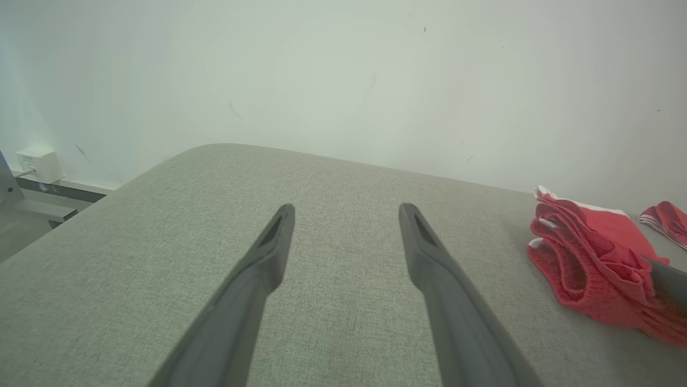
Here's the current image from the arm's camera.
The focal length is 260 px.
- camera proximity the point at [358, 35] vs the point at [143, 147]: the point at [358, 35]
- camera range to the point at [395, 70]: 55.7 cm
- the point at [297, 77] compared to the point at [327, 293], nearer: the point at [327, 293]
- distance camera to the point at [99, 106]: 63.8 cm
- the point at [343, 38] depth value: 53.6 cm
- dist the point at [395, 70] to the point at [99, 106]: 74.9 cm
